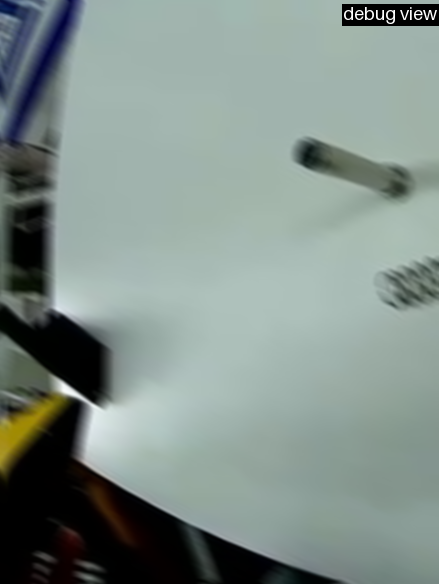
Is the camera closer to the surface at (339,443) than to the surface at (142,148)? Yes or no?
yes

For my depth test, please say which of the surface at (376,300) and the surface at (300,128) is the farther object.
the surface at (300,128)

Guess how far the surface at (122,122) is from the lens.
45.4 cm

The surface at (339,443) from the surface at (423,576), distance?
8.6 cm

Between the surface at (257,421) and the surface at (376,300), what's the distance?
11.5 cm

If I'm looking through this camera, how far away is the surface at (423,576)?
16.1 cm

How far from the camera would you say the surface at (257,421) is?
26.0 cm

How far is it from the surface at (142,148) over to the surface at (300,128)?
21.6 cm

